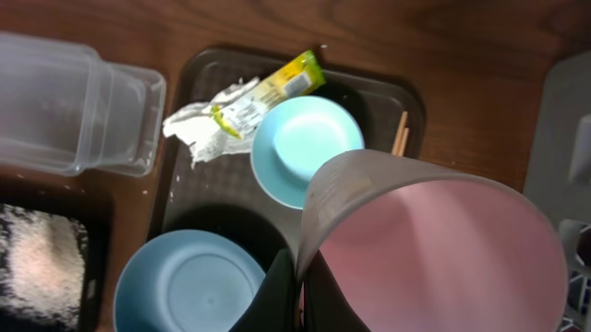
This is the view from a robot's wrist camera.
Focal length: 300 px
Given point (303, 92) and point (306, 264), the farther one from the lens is point (303, 92).
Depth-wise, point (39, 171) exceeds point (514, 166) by nine centimetres.
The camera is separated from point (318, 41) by thirty-six centimetres.
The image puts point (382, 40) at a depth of thirty-five centimetres.
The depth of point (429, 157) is thirty-five centimetres.
